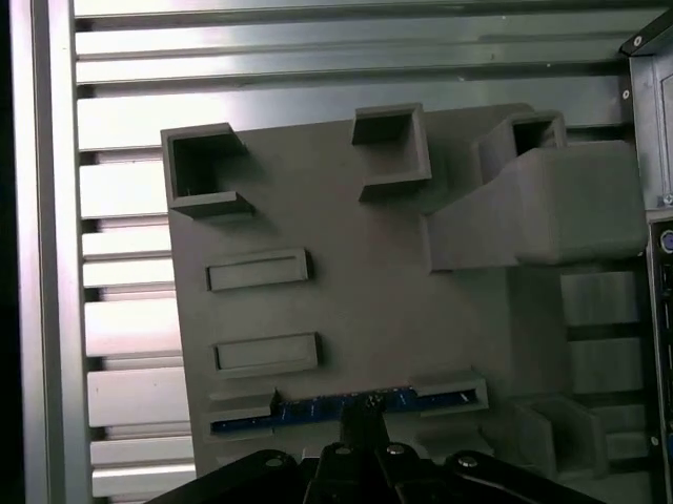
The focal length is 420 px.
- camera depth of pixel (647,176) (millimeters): 238
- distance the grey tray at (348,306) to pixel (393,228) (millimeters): 50
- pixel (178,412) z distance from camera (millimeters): 236
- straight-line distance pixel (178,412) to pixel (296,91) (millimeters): 197
